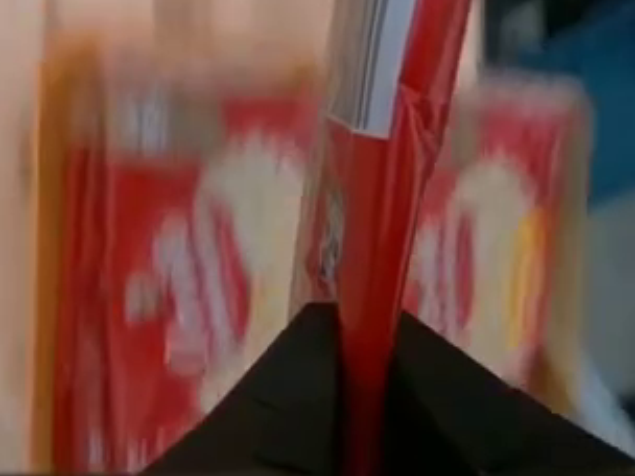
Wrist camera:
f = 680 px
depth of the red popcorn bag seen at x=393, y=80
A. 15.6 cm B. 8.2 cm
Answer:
B
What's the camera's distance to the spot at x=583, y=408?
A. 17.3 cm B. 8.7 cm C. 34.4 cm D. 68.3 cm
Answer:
C
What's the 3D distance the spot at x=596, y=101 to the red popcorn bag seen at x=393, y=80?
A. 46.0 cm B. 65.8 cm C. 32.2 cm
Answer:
B
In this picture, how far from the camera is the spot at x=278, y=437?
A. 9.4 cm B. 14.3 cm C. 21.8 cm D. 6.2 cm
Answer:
D
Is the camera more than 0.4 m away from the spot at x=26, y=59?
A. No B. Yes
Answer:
A
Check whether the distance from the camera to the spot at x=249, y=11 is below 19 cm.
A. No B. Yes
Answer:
A
